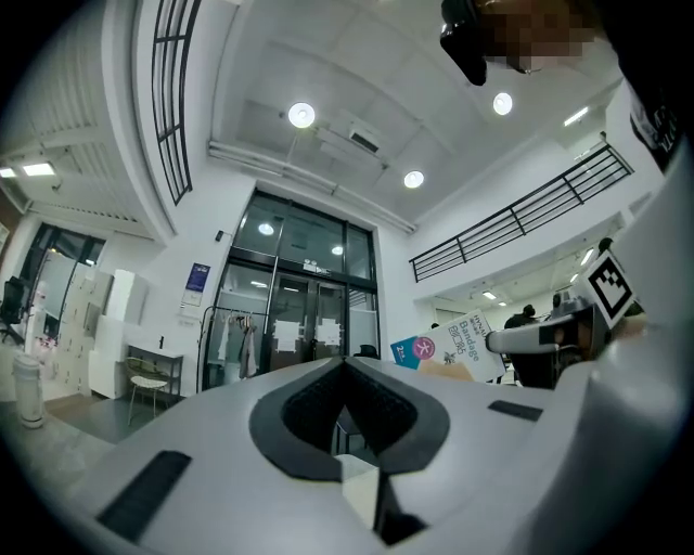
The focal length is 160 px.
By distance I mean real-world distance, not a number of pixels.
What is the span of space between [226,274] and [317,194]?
2.743m

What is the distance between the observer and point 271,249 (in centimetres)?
310.2

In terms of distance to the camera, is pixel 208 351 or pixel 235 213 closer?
pixel 208 351

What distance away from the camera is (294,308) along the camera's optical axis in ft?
9.613

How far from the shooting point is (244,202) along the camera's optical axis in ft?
9.126

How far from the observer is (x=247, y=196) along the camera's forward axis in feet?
9.337

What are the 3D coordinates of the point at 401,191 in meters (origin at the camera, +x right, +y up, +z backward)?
(1.812, 2.693, -4.579)

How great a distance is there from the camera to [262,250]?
2996mm

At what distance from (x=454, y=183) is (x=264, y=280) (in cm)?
544.3

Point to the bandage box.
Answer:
(446, 348)

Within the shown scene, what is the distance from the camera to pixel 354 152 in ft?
10.017

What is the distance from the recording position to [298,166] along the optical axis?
12.451 ft

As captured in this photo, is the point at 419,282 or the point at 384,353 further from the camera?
the point at 419,282

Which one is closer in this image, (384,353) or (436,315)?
(384,353)

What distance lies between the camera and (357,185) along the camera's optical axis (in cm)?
448.9

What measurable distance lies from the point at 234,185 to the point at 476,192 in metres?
5.681

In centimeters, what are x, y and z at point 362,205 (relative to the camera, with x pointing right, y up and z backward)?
(51.7, 192.5, -410.6)

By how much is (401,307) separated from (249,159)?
4885mm
